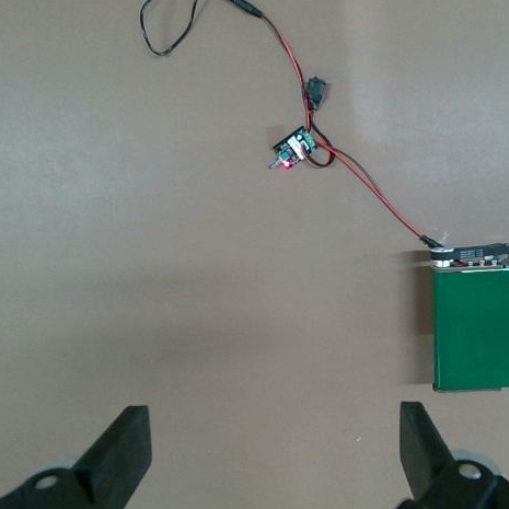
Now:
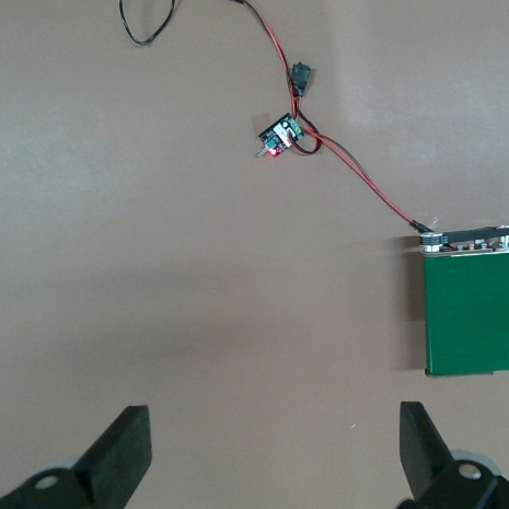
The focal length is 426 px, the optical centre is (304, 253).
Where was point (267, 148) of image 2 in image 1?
[281, 160]
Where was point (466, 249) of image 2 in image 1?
[477, 265]
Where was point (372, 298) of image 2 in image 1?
[381, 311]
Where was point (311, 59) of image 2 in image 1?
[326, 74]
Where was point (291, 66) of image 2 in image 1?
[307, 80]
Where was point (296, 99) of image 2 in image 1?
[310, 112]
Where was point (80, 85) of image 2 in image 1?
[97, 94]
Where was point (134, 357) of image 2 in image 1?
[141, 364]
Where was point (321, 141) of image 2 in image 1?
[334, 155]
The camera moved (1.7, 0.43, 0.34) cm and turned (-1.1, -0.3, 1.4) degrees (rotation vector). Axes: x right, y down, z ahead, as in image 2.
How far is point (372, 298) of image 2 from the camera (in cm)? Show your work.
In image 1: (381, 311)
Lens distortion: small
With the camera's turn undone = (381, 311) rotated by (1.1, 0.3, -1.4) degrees = (384, 301)
Disparity in x = 384 - 372 = 12 px
Pixels from centre = 384 - 304 = 80 px
Depth = (focal length * move right - pixels from centre * move ahead) / disparity = (426 * 1.7 - 80 * 0.34) / 12 = (724.2 - 27.2) / 12 = 697 / 12 = 58.1 cm
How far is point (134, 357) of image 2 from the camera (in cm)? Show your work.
In image 1: (141, 364)
Lens distortion: small
With the camera's turn undone = (141, 364) rotated by (1.1, 0.3, -1.4) degrees = (147, 359)
Disparity in x = 147 - 134 = 13 px
Pixels from centre = 147 - 304 = -157 px
Depth = (focal length * move right - pixels from centre * move ahead) / disparity = (426 * 1.7 - (-157) * 0.34) / 13 = (724.2 - (-53.38)) / 13 = 777.58 / 13 = 59.8 cm
